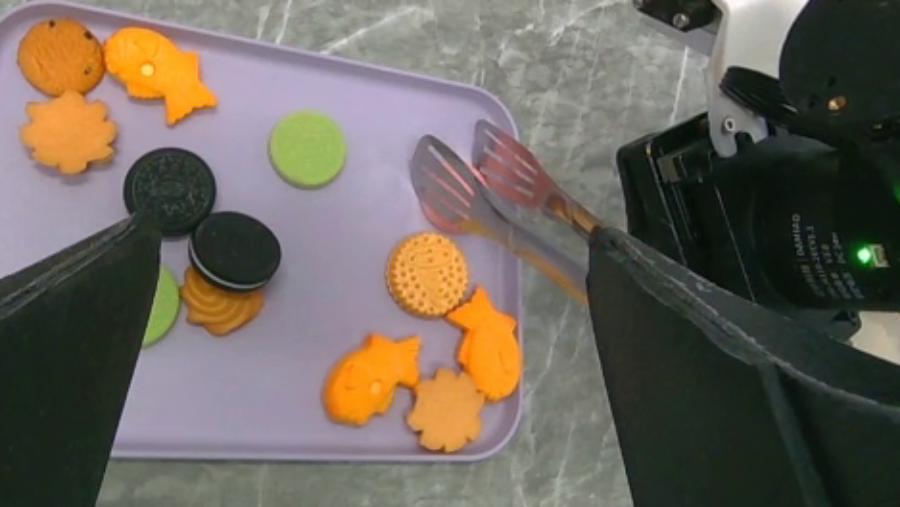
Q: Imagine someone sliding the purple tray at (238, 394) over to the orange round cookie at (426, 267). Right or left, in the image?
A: right
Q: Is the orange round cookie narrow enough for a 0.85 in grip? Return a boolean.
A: false
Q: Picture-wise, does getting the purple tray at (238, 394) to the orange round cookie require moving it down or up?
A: up
